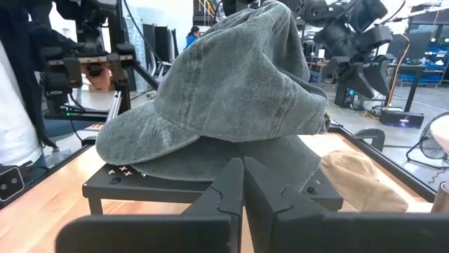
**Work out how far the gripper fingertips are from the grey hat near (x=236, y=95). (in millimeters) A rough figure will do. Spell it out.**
Seventy millimetres

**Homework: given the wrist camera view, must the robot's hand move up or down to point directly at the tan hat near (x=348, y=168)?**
Down

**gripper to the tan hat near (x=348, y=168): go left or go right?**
Right

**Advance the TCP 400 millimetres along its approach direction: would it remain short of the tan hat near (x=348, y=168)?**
No

